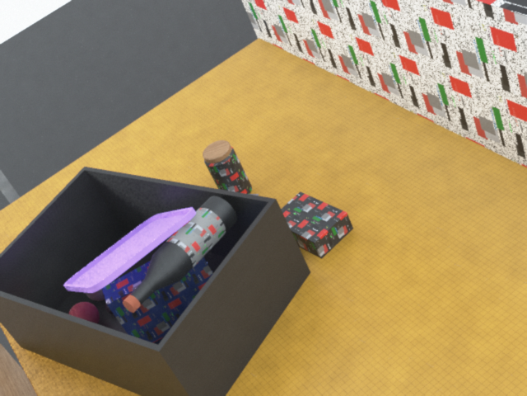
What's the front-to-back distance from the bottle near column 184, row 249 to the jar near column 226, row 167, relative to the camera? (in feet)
1.2
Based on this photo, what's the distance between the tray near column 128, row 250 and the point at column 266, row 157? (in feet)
1.8
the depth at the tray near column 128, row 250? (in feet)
6.1
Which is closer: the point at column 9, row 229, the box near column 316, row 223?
box near column 316, row 223
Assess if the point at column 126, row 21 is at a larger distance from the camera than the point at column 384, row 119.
Yes
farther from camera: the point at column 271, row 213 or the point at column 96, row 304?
point at column 96, row 304
